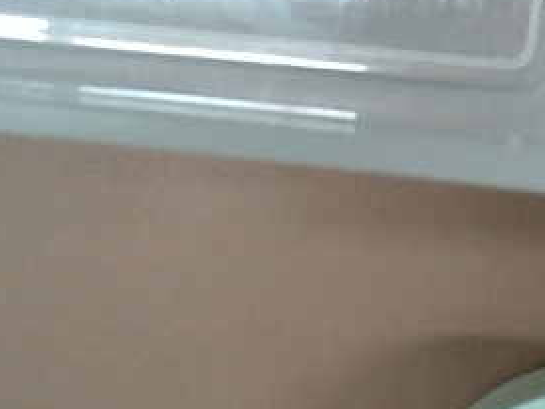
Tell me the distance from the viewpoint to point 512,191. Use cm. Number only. 17.4
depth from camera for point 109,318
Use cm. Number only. 19.9
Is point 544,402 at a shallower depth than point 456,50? Yes.
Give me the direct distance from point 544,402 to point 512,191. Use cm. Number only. 5.0
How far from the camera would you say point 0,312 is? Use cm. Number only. 20.5
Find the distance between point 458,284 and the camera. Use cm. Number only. 18.0
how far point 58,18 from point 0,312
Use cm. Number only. 7.3
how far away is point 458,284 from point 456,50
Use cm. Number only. 5.4
